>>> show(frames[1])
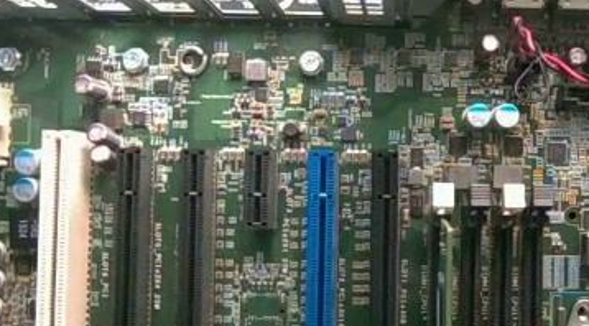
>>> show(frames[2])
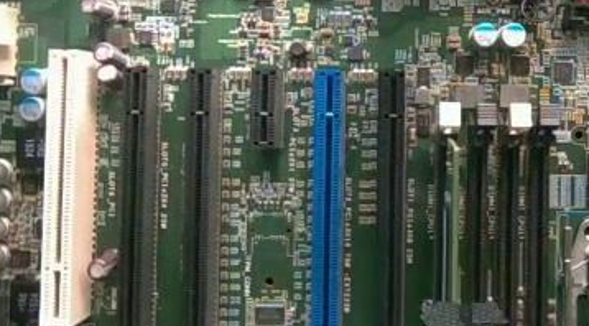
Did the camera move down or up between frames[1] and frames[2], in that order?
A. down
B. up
A
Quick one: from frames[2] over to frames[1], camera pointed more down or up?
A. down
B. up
B
